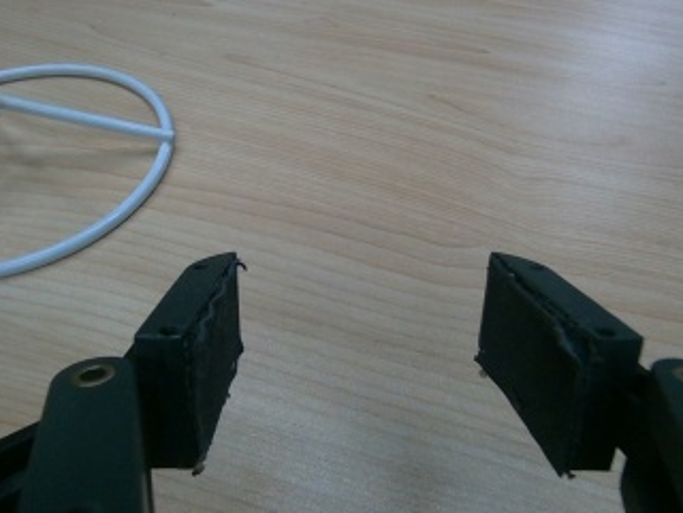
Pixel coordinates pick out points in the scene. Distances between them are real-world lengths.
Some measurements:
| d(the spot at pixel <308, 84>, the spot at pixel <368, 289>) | 131 mm |
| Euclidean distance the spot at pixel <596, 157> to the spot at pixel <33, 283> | 244 mm |
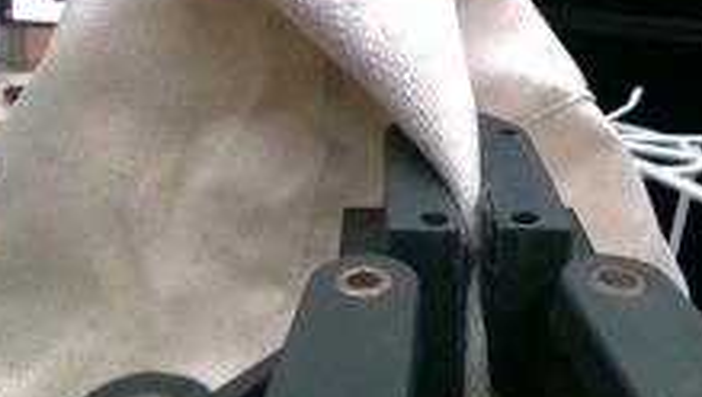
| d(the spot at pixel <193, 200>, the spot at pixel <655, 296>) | 106 mm |
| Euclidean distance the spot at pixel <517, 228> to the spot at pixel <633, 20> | 1133 mm |
